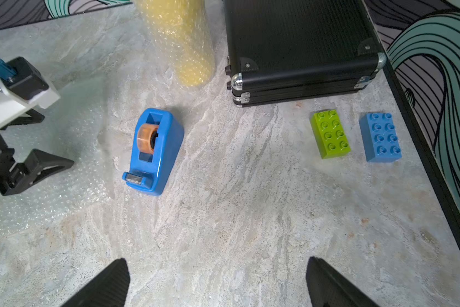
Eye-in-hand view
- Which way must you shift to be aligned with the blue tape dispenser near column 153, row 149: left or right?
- Left.
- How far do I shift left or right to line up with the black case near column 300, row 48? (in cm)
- 12.2 cm to the right.
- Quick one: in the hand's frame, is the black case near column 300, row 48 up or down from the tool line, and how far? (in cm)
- 10.7 cm up.
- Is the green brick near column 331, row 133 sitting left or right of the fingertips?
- Right.
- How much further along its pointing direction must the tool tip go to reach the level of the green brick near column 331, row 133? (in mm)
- About 196 mm.
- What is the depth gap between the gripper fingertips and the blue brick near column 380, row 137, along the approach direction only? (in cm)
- About 18.8 cm.
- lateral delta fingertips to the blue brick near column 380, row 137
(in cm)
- 23.1 cm to the right.
